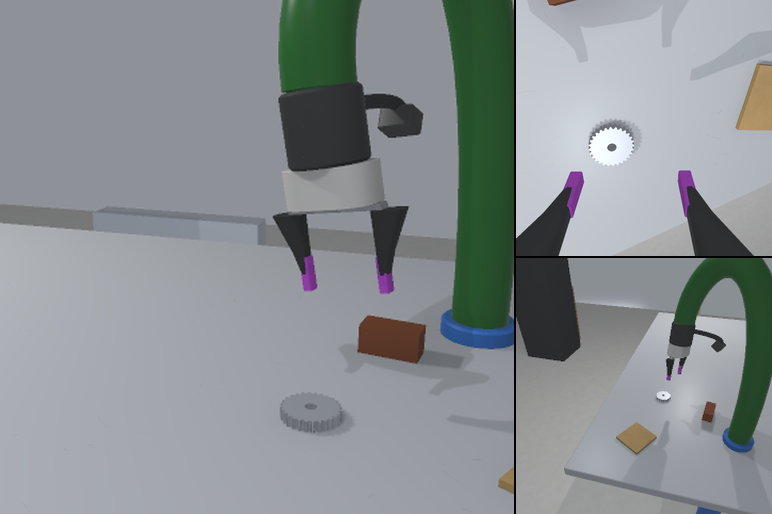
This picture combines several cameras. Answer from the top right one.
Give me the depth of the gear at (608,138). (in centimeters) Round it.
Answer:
roughly 27 cm
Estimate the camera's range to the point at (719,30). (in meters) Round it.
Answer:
roughly 0.25 m
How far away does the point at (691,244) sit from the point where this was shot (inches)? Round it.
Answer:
roughly 80 in
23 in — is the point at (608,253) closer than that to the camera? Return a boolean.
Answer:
true
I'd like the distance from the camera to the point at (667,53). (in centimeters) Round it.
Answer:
roughly 25 cm
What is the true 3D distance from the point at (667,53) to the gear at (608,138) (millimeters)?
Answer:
roughly 121 mm
